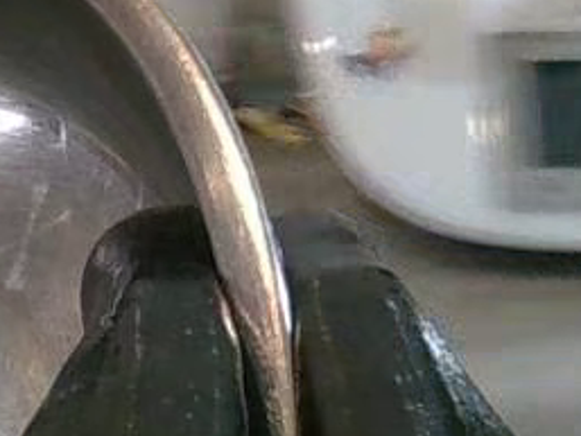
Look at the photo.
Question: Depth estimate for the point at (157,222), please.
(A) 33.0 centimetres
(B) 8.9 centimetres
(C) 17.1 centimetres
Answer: B

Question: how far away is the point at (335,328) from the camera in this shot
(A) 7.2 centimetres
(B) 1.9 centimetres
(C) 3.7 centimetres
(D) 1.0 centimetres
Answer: A

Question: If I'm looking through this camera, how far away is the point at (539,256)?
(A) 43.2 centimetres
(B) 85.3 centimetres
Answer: A

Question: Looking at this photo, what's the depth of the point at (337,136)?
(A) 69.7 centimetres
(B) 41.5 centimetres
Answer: B

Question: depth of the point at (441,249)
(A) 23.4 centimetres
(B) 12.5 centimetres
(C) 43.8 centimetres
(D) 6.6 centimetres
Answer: C

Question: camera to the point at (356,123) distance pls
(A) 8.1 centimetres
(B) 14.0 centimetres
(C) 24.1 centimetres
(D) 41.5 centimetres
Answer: D

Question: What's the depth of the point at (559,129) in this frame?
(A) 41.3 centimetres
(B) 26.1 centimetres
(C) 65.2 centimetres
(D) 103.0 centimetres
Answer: A

